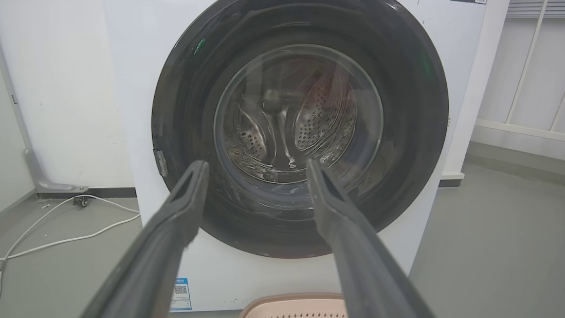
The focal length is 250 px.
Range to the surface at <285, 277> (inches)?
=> 23.5
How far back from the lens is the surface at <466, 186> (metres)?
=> 1.326
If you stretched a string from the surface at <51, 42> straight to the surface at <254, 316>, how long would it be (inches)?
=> 43.8
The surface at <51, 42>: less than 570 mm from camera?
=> no
